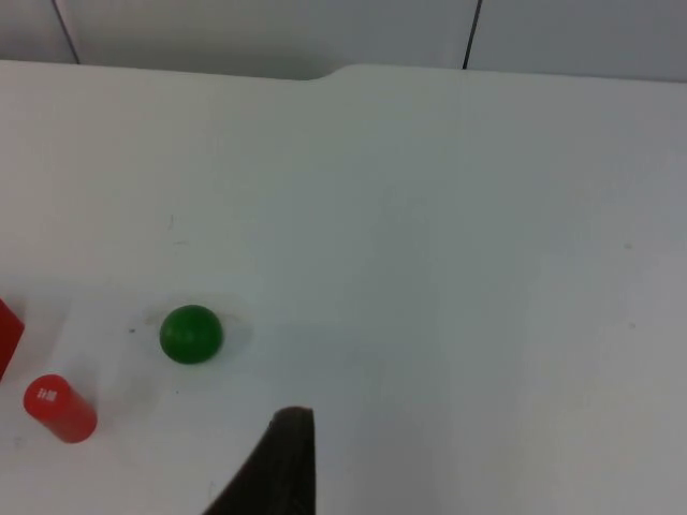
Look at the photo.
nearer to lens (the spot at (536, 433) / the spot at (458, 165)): The spot at (536, 433).
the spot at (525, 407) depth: 18.8 inches.
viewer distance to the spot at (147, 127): 23.9 inches.
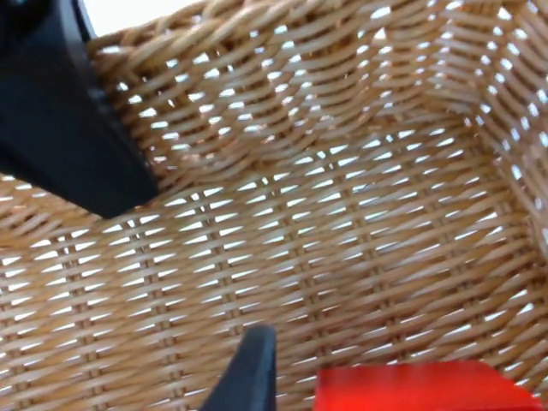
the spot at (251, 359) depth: 3.7 inches.
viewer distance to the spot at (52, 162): 5.9 inches.
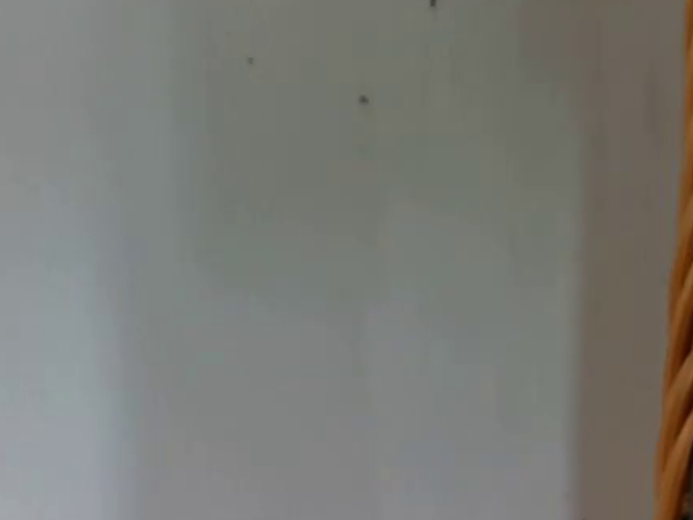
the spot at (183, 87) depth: 6.7 inches.
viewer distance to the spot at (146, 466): 7.3 inches.
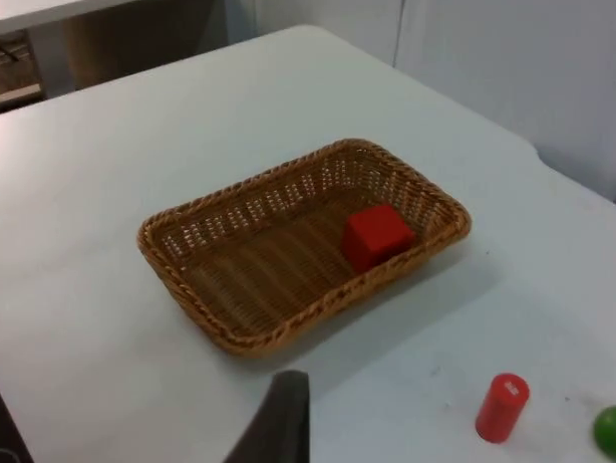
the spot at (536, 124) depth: 31.8 inches.
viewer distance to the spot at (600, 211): 28.4 inches.
